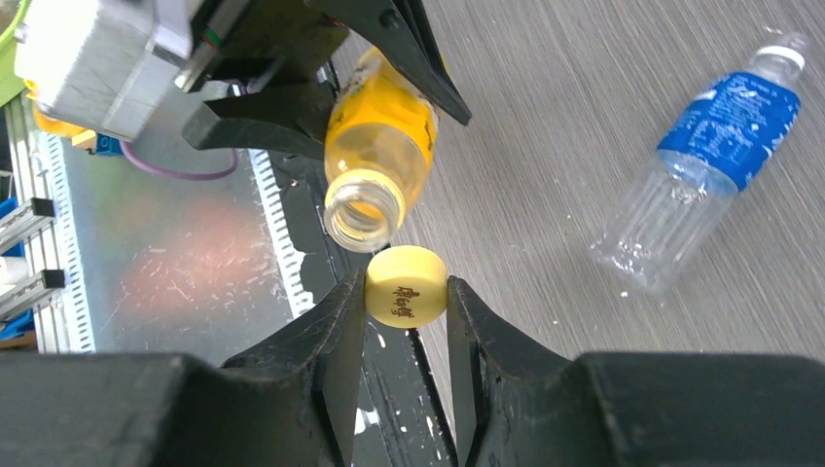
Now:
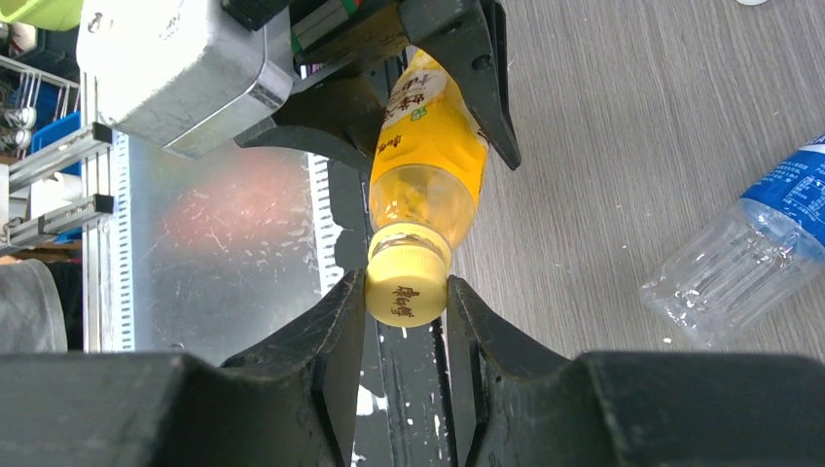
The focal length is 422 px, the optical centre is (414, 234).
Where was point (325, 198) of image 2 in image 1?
[283, 228]
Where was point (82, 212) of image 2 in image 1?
[30, 292]
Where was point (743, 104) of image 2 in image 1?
[642, 72]
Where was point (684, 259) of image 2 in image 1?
[621, 214]
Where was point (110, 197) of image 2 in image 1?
[60, 271]
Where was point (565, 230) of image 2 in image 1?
[513, 212]
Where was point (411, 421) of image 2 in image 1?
[404, 429]
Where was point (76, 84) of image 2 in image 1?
[7, 172]
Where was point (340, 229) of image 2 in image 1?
[303, 254]
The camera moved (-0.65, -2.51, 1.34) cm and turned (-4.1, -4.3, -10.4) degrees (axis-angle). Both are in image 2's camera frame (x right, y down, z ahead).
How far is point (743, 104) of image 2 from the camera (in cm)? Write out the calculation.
Same point in image 1: (642, 72)
Lens distortion: small
With the camera's turn undone = (642, 72) rotated by (4.1, 4.3, 10.4) degrees = (723, 78)
Parallax in y = 78 - 104 = -26 px
Pixels from centre = 78 - 234 = -156 px
Depth = (focal length * move down - pixels from centre * move ahead) / parallax = (422 * (-2.51) - (-156) * 1.34) / (-26) = (-1059.22 - (-209.04)) / (-26) = -850.18 / (-26) = 32.7 cm
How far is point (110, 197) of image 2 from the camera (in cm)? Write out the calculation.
Same point in image 1: (60, 271)
Lens distortion: small
With the camera's turn undone = (60, 271) rotated by (4.1, 4.3, 10.4) degrees = (112, 182)
Parallax in y = 182 - 197 = -15 px
Pixels from centre = 182 - 234 = -52 px
Depth = (focal length * move down - pixels from centre * move ahead) / parallax = (422 * (-2.51) - (-52) * 1.34) / (-15) = (-1059.22 - (-69.68)) / (-15) = -989.54 / (-15) = 66.0 cm
